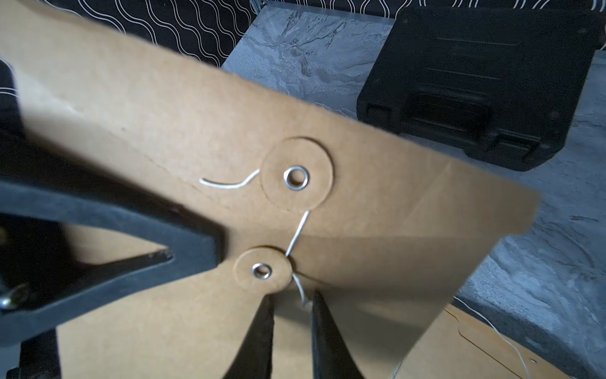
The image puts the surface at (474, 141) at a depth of 11 inches.
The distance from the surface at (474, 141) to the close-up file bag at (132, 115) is 14 inches.
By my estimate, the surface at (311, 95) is 17 inches from the camera.
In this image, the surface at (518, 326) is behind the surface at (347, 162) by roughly 7 inches.
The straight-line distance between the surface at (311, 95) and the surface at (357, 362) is 17 inches.
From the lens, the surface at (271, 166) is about 3 inches away.
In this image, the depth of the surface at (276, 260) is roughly 3 inches.
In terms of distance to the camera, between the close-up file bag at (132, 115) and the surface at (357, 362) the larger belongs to the surface at (357, 362).
